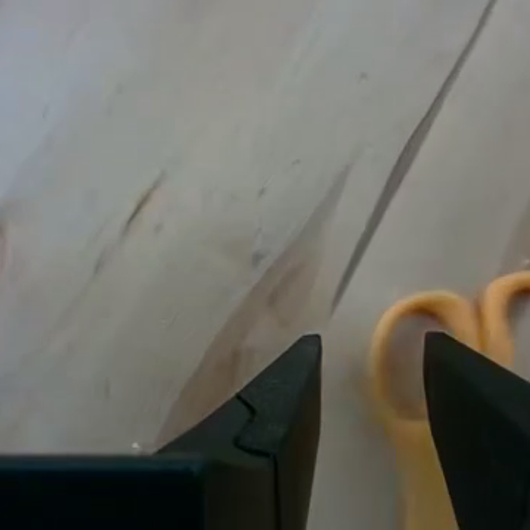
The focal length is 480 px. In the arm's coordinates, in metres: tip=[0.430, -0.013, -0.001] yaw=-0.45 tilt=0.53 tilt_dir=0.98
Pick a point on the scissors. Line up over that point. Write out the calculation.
Scissors: pixel (477, 323)
Where the gripper would land: (368, 353)
Gap right in the image ~ 0.027 m
Gap up in the image ~ 0.008 m
Image right, in the arm's axes = (cos(yaw), sin(yaw)) = (cos(-0.45), sin(-0.45)) = (0.900, -0.435)
Image up, in the arm's axes = (-sin(yaw), cos(yaw)) = (0.435, 0.900)
Move = gap right * image right + gap up * image up = 0.027 * (0.900, -0.435) + 0.008 * (0.435, 0.900) = (0.028, -0.005) m
New position = tip + move = (0.430, -0.013) + (0.028, -0.005) = (0.458, -0.018) m
Length of the move = sqrt(0.028**2 + (-0.005)**2) = 0.028 m
Lined up before the move (within 0.02 m)? 0.028 >= 0.02, so no
